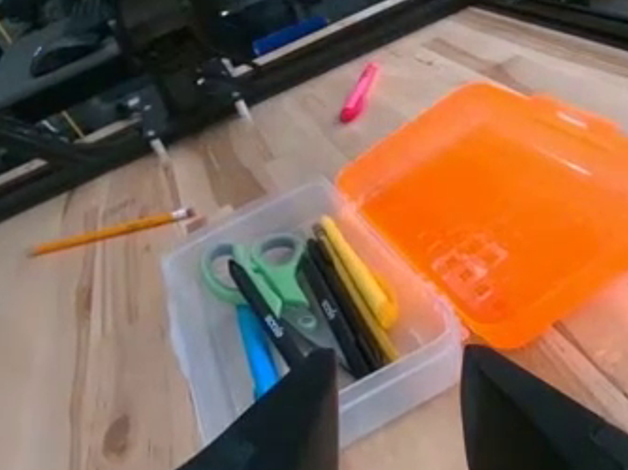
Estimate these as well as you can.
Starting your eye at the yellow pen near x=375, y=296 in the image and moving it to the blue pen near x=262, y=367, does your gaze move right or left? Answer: Left
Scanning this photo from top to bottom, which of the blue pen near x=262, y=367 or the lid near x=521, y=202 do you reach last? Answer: The blue pen
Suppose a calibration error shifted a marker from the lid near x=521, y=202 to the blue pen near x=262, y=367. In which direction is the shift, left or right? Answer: Left
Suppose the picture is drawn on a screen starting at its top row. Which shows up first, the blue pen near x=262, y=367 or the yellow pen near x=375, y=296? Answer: The yellow pen
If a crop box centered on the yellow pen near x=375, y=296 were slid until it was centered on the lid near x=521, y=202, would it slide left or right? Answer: Right
